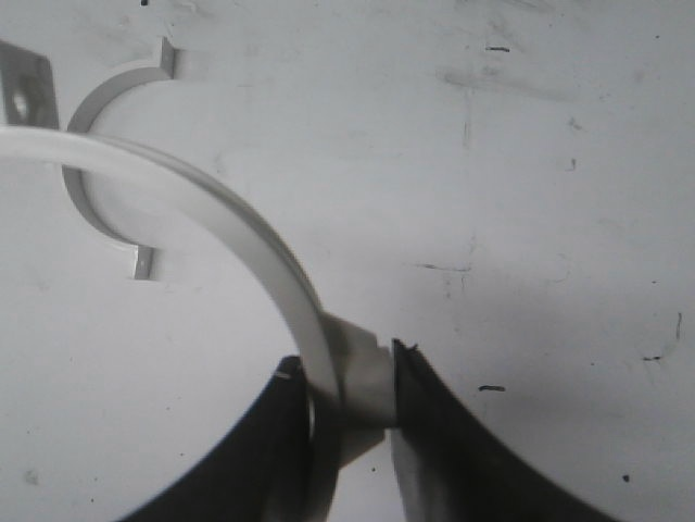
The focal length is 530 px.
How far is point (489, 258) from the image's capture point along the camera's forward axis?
0.334 metres

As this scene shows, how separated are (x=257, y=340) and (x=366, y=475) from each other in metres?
0.105

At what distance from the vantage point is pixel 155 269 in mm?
342

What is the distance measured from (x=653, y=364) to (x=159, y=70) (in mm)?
353

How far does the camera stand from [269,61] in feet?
1.146

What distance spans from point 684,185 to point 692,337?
0.305ft

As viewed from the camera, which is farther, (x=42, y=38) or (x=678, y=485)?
(x=42, y=38)

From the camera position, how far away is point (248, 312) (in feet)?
1.109

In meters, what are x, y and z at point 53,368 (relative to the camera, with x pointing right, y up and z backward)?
(-0.183, -0.075, -0.340)

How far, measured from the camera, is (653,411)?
32.4 centimetres

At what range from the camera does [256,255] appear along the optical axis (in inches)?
3.98

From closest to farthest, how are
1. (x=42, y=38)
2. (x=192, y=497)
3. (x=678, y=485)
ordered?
1. (x=192, y=497)
2. (x=678, y=485)
3. (x=42, y=38)

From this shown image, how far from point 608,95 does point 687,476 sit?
23.6cm

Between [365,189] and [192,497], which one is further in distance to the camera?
[365,189]

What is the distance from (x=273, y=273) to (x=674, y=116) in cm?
33.3

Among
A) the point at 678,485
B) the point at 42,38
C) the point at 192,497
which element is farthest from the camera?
the point at 42,38

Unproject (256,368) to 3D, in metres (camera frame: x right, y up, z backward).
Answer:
(-0.055, -0.075, -0.335)

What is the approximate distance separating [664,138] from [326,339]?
0.318 m

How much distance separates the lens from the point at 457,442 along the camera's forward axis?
0.078 m

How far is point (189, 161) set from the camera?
34.5 cm

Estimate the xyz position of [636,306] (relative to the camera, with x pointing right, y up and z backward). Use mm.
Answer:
(178, -35, -329)

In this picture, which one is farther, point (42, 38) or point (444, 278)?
point (42, 38)

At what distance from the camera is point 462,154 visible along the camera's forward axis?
0.340m
